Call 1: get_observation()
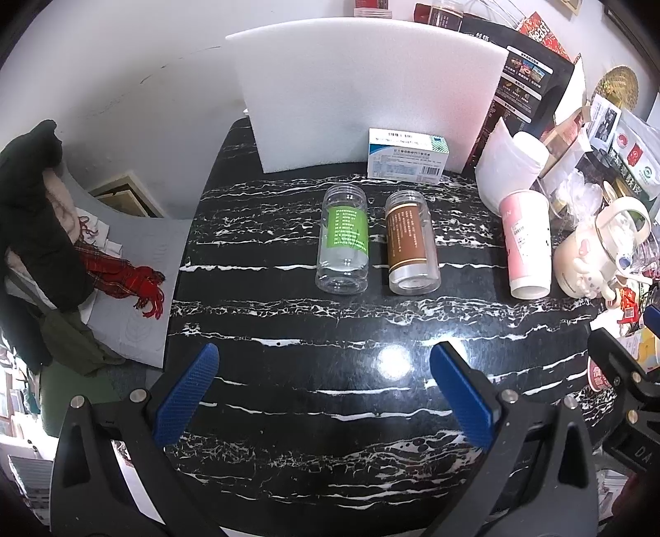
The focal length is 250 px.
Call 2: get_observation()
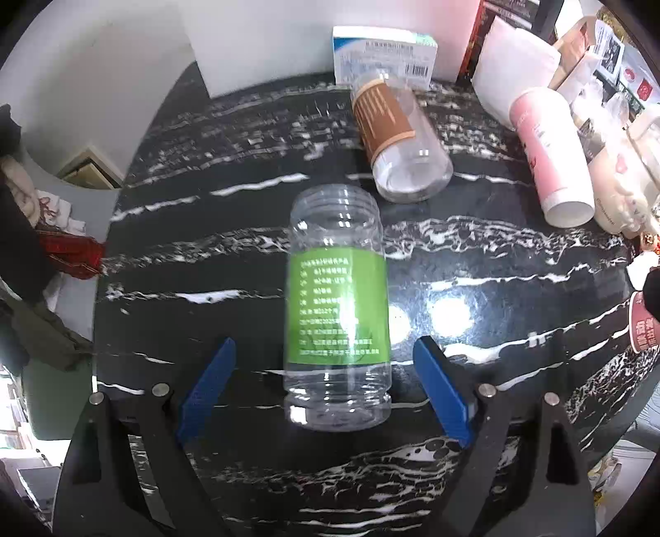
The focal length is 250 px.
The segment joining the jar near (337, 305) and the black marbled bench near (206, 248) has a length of 0.139 metres.
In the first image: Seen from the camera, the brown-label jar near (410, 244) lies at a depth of 0.269 metres.
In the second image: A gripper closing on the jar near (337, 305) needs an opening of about 0.054 metres.
